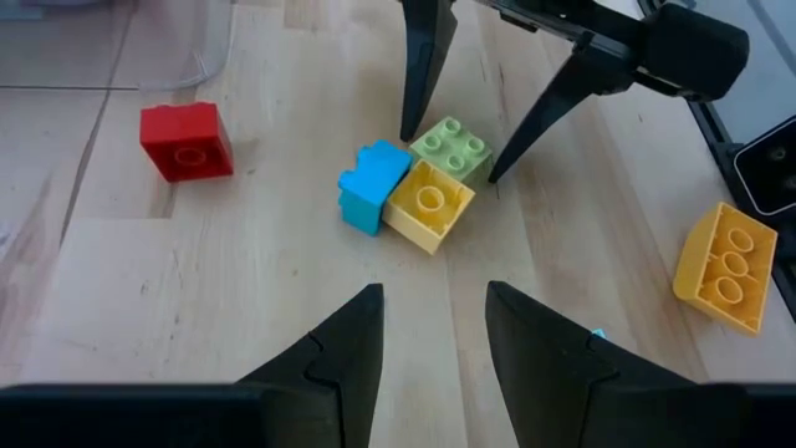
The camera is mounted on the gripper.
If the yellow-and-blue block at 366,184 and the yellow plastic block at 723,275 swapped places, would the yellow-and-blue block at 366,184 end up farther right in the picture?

Yes.

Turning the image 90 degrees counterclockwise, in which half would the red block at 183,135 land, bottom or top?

Bottom.

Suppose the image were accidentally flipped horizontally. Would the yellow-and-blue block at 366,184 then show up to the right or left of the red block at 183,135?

Left.

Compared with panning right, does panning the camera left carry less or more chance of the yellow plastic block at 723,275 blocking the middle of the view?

Less.

